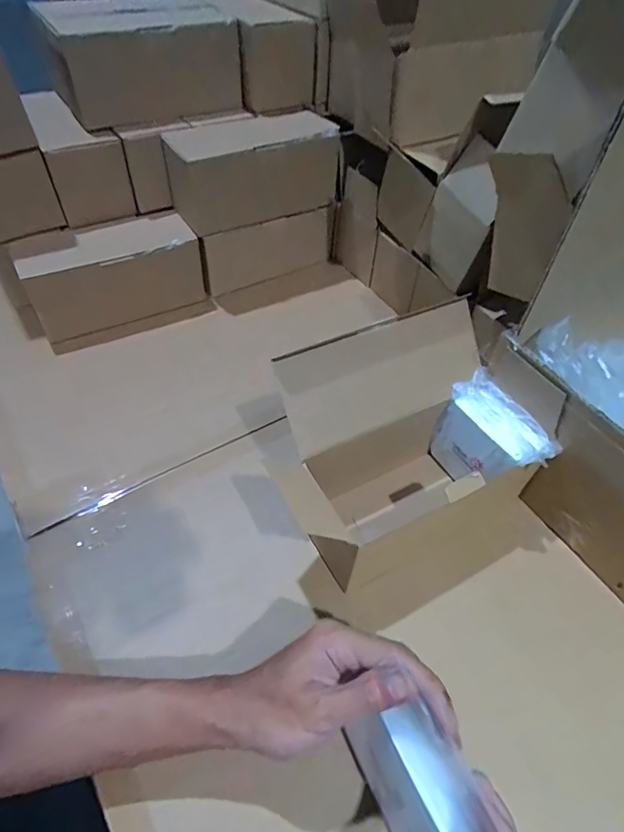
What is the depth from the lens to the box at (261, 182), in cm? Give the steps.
Opposite edges: (169, 186), (338, 152)
Real size across the line of sight ≈ 23.9 cm
Size in the image = sqrt((338 - 169)^2 + (186 - 152)^2) = 172 px
Focal length ≈ 470 px
Depth = focal length * real size / size in the image = 470 * 23.9 / 172 = 65.3 cm
